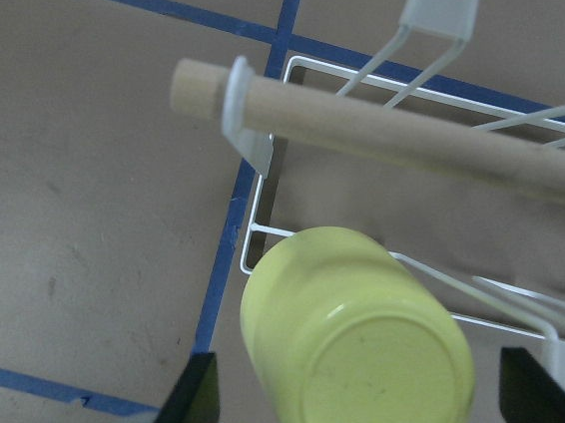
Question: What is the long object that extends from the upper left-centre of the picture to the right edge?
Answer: It is a round wooden rod.

Question: Tell me how to nudge the arm so it's aiming right at the round wooden dowel at column 419, row 138.
Answer: 1 centimetre to the right, 8 centimetres up

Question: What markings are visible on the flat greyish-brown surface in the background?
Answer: The surface is marked with straight blue lines.

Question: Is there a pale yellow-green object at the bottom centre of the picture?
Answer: Yes, a pale yellow-green object is at the bottom centre.

